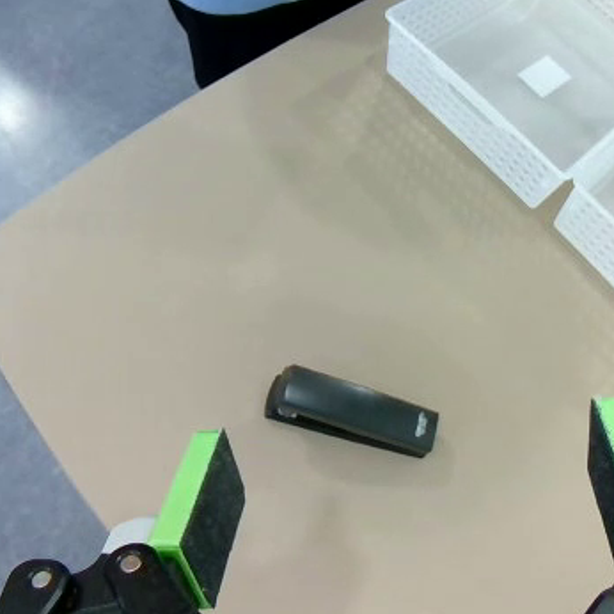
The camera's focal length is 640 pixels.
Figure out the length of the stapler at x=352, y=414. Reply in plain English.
Around 4.6in, longest side.
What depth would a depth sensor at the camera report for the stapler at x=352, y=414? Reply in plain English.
Around 16.2in.
